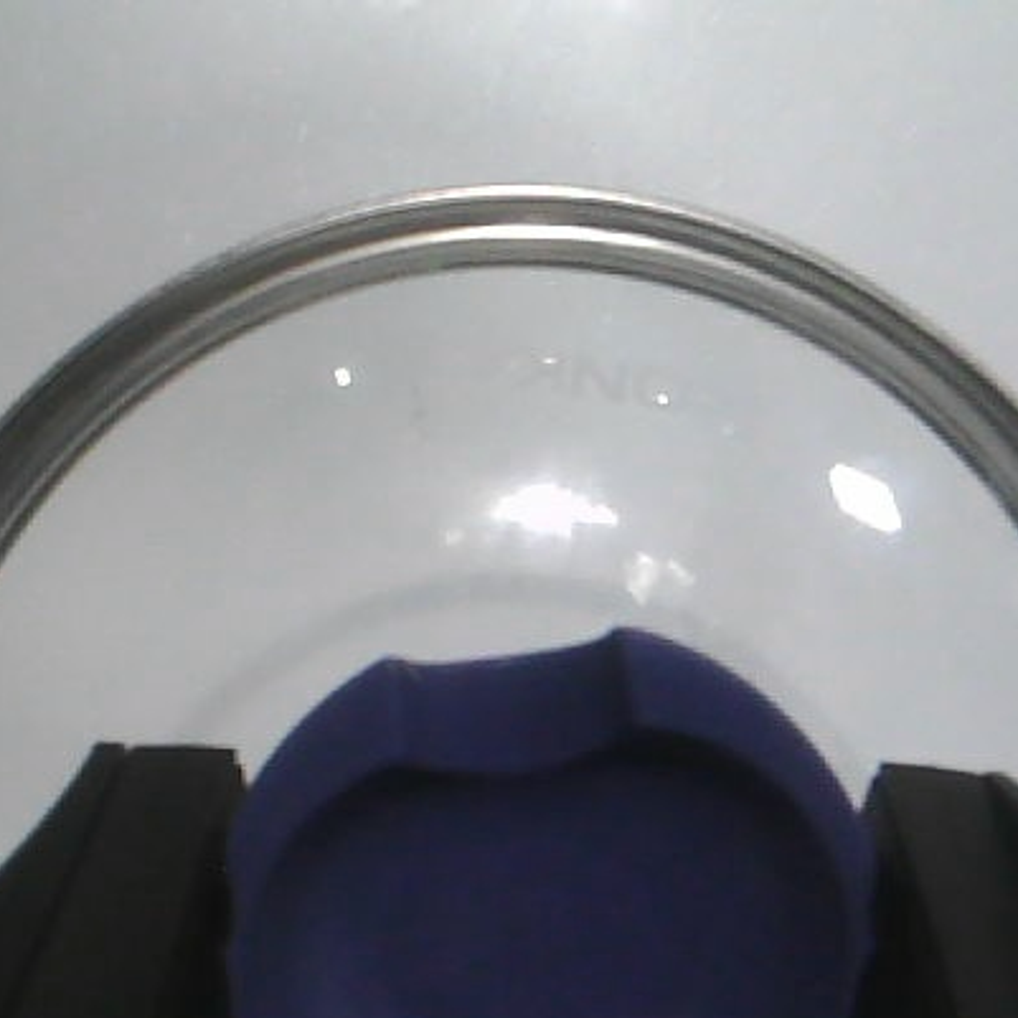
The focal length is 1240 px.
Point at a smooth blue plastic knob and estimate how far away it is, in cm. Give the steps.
Position in the image: (554, 889)
Edges: (232, 924), (866, 924)
Apparent size = 866 - 232 = 634 px
Physical size: about 4.7 cm
Depth = focal length * physical size / apparent size = 1240 * 4.7 / 634 = 9.2 cm
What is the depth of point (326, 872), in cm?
9.4
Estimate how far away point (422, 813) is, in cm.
9.5
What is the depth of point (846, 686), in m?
0.255
